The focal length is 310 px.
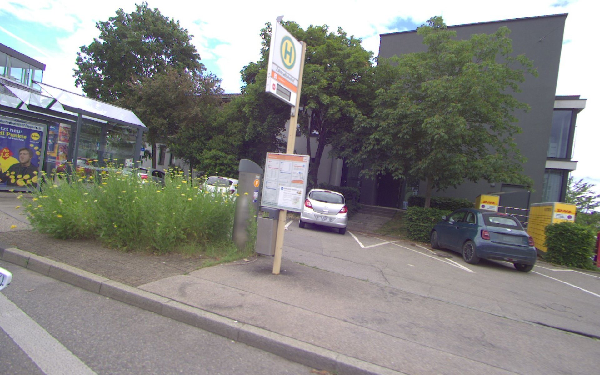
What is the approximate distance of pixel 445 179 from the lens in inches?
456

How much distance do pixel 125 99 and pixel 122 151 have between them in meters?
6.40

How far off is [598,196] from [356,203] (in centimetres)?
2711

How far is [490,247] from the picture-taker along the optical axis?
26.5 ft

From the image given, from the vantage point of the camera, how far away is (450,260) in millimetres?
8737

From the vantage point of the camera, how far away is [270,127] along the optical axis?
14.8 meters

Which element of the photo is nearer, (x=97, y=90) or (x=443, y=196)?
(x=443, y=196)

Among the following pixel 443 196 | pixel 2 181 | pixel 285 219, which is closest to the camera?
pixel 285 219

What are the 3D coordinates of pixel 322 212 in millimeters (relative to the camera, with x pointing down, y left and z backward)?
(555, -748, -10629)

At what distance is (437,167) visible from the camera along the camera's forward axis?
11.3 metres

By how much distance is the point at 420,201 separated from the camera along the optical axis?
16698 mm

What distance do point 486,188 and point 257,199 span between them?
15.9m

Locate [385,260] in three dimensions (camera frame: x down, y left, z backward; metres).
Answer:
(1.51, -2.04, -7.45)

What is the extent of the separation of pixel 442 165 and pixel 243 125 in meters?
11.1

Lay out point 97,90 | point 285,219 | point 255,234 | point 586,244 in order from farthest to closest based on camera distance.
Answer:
point 97,90
point 586,244
point 255,234
point 285,219

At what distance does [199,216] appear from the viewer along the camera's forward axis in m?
5.57

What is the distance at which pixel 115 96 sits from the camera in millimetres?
21180

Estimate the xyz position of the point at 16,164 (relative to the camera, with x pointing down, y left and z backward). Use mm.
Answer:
(-894, 8332, -9006)

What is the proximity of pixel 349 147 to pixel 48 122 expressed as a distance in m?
11.1

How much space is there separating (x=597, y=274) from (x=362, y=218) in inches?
362

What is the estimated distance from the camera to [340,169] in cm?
2190

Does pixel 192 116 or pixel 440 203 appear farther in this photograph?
pixel 192 116

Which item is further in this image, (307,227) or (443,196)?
(443,196)
